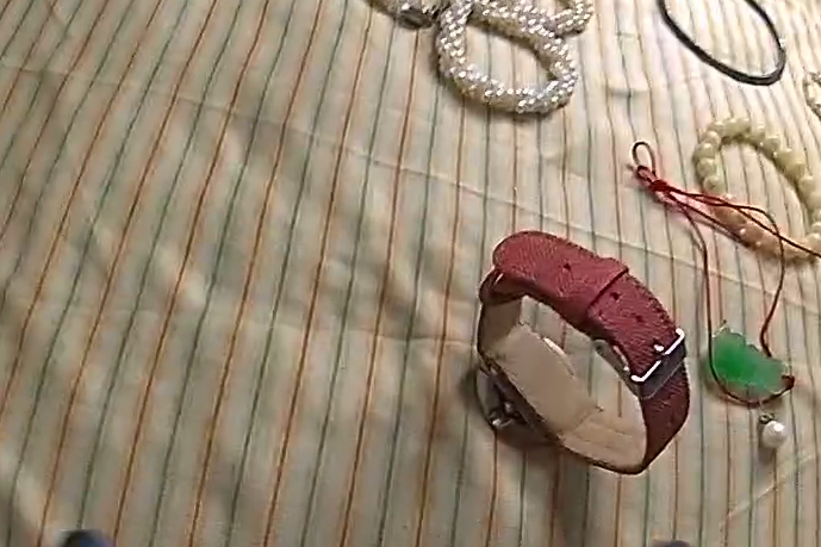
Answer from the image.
the red-strapped watch span across: 5.9 cm
the striped bedspread @ [24, 199] range from camera: 19.7 cm
